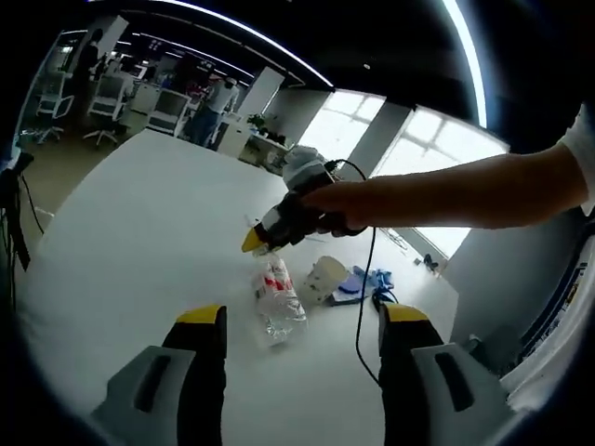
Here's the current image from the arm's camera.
| the surface at column 179, row 81 → the white paper cup at column 325, row 277 length | 3228 millimeters |
| lens-to-surface at column 298, row 142 distance | 4675 millimeters |
| viewer distance to the white paper cup at column 325, row 277 | 331 millimeters |
| nearer item, the surface at column 401, row 148 vs the surface at column 233, row 358 | the surface at column 233, row 358 |
| depth separation the surface at column 363, row 272 to the surface at column 179, row 81 | 1333 millimeters |
| the surface at column 278, row 286 z-depth | 263 millimeters |
| distance from camera to the surface at column 326, row 203 | 255 millimeters |
| the surface at column 278, row 286 ↔ the surface at column 298, row 142 distance | 4878 millimeters |
